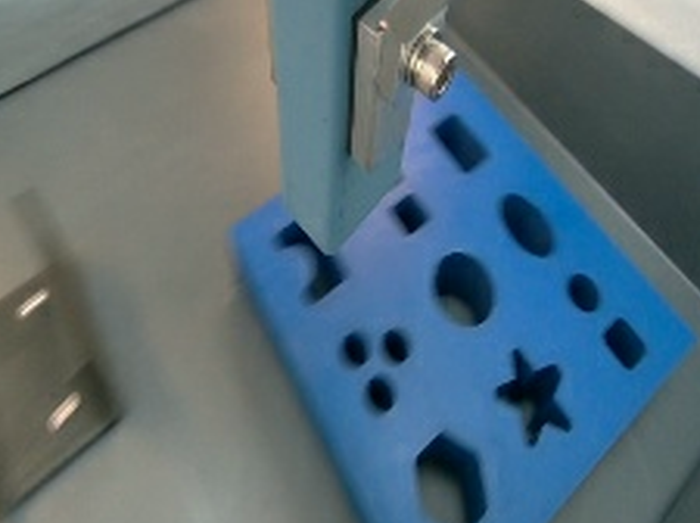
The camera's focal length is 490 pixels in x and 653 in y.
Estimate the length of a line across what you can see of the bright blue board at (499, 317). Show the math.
Real size: about 22.9 cm
Opposite edges: (325, 431), (612, 244)
Size in pixels = sqrt((612 - 325)^2 + (431 - 244)^2) = 343 px
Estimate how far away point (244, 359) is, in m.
0.364
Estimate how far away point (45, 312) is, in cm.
37.3
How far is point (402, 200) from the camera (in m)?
0.371
